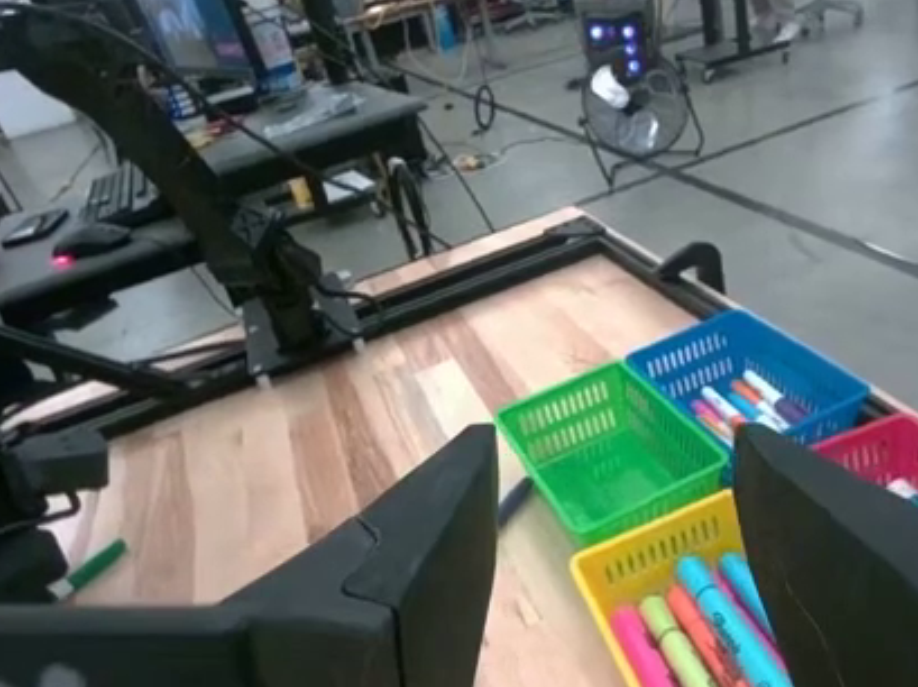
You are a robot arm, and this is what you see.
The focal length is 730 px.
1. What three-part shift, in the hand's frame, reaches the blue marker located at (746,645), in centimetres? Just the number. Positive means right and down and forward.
(+9.2, +23.0, +19.3)
